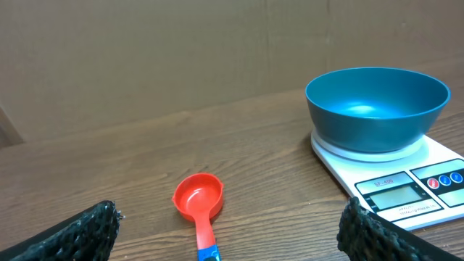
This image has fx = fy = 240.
If the red measuring scoop at <197, 199> is pushed straight away from the TARE button at <432, 182>, which way does the red measuring scoop at <197, 199> slide in the image, right or left?
left
If a detector's box for the TARE button at <432, 182> landed squarely on the red measuring scoop at <197, 199>, is the box displaced to the left or right of where it belongs?
left
Would the white scale at <404, 182> be cut away before the middle if you cropped the photo bit by bit from its right side?
yes
